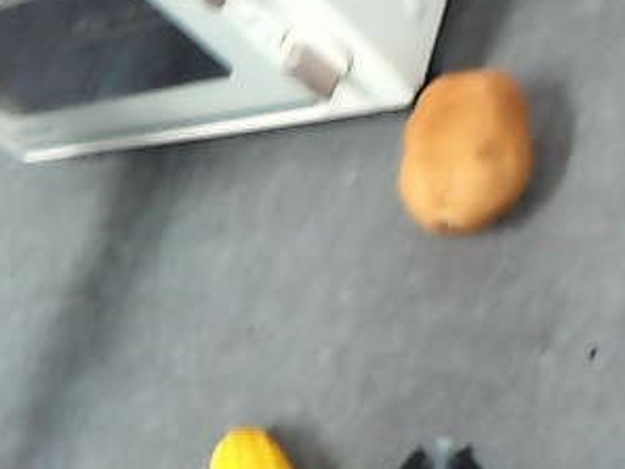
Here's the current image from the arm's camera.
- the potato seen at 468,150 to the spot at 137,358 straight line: 26.6 centimetres
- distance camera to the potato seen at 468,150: 43.8 centimetres
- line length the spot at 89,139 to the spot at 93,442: 21.5 centimetres
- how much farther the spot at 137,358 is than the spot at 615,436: 22.1 centimetres
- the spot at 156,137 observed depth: 64.5 centimetres
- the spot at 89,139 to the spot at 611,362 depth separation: 28.9 centimetres
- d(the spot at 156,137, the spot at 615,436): 37.9 centimetres
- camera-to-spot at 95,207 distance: 71.2 centimetres
